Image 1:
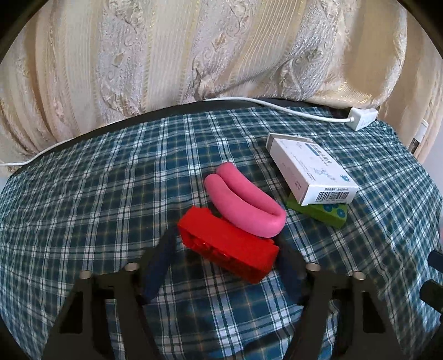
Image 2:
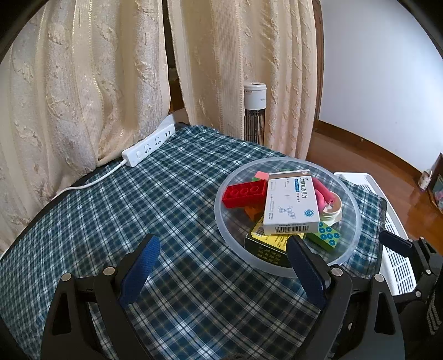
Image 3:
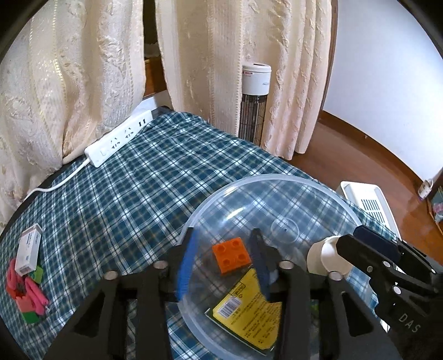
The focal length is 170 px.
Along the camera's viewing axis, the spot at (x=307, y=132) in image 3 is 1.216 m out.
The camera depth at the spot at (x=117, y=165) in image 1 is 0.187 m.
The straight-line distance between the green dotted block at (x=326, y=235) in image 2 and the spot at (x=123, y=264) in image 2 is 0.232 m.
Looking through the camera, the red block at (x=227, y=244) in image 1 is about 0.095 m away.
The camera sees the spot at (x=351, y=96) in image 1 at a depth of 0.249 m.
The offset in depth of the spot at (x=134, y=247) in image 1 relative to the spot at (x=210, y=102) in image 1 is -0.168 m.
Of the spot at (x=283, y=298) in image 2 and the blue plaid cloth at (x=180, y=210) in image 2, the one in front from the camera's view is the spot at (x=283, y=298) in image 2.
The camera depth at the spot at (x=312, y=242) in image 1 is 0.125 m.
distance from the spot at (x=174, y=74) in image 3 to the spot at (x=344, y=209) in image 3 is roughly 0.492 m
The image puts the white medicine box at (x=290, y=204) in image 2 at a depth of 0.183 m.
